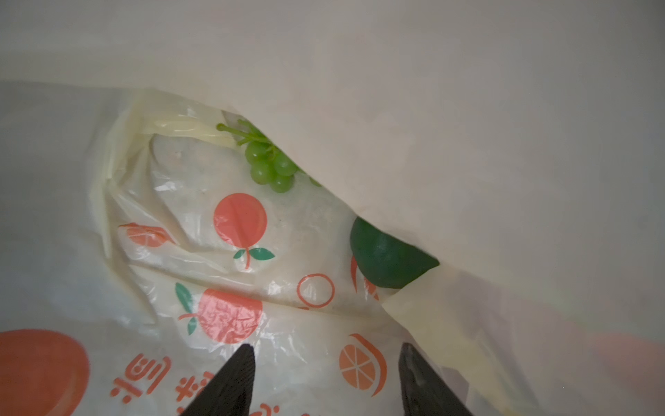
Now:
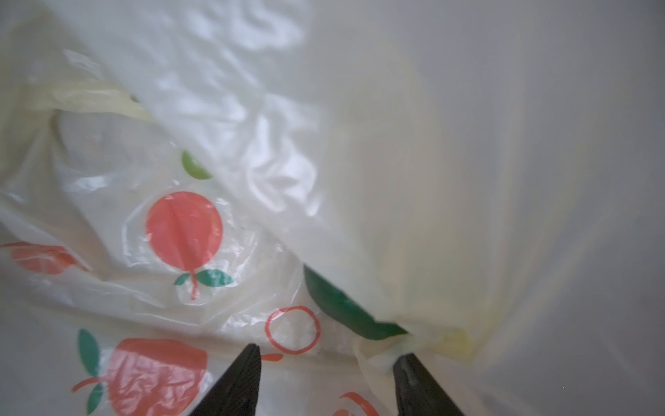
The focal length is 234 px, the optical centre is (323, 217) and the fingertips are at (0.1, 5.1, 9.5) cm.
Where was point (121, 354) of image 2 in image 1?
[206, 298]
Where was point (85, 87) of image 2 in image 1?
[177, 119]
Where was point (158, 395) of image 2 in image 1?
[231, 325]
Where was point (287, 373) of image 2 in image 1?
[312, 320]
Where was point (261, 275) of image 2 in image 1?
[293, 252]
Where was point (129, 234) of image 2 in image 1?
[201, 221]
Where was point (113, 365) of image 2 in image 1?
[201, 306]
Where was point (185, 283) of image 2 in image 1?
[241, 256]
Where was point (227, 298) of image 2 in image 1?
[270, 268]
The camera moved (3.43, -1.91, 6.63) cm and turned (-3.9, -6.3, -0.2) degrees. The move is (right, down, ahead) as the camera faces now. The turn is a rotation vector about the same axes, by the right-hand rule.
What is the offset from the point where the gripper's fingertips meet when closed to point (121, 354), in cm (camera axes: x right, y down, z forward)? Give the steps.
Match in image 1: (206, 298)
Lens distortion: small
Without the rotation = (206, 298) rotated by (3.9, 6.3, 0.2) degrees = (238, 277)
Parallax in x = 238 - 121 = 117 px
Pixels from centre = 238 - 323 = -85 px
Depth = (focal length · move right - pixels from centre · move ahead) / parallax = (234 · 3.43 - (-85) · 6.63) / 117 = (802.62 - (-563.55)) / 117 = 1366.17 / 117 = 11.7 cm
Right of the camera ≈ -10.2 cm
Down from the camera ≈ 6.4 cm
Offset = (right, down, depth) - fingertips = (-10.2, 6.4, 11.7) - (0.1, 5.1, 9.5) = (-10.3, 1.3, 2.2) cm
Is that point where the fingertips would close? no
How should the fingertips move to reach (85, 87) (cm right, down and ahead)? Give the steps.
Match in image 1: (177, 119)
Lens distortion: small
Without the rotation = (177, 119) rotated by (3.9, 6.3, 0.2) degrees = (207, 106)
Parallax in x = 207 - 85 = 122 px
Pixels from centre = 207 - 323 = -116 px
Depth = (focal length · move right - pixels from centre · move ahead) / parallax = (234 · 3.43 - (-116) · 6.63) / 122 = (802.62 - (-769.08)) / 122 = 1571.7 / 122 = 12.9 cm
Right of the camera ≈ -13.2 cm
Down from the camera ≈ -6.7 cm
Offset = (right, down, depth) - fingertips = (-13.2, -6.7, 12.9) - (0.1, 5.1, 9.5) = (-13.3, -11.8, 3.4) cm
Is that point where the fingertips would close? no
